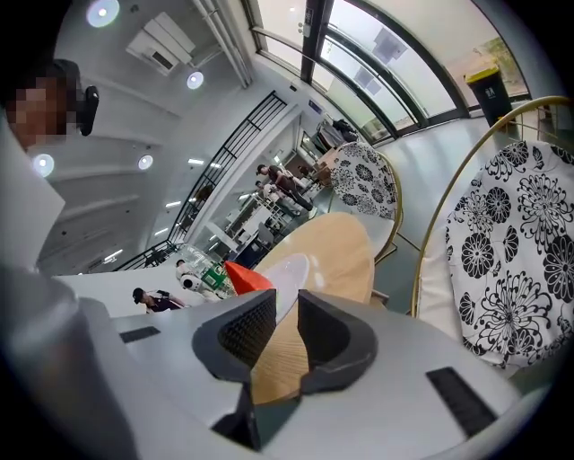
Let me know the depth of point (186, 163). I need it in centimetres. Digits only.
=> 396.8
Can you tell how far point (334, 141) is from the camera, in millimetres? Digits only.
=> 2956
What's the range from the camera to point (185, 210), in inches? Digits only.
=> 186.8
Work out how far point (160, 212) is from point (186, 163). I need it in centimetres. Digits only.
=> 228.3
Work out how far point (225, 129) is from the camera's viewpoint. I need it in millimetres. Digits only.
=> 3784
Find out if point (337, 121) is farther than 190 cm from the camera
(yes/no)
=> Yes.
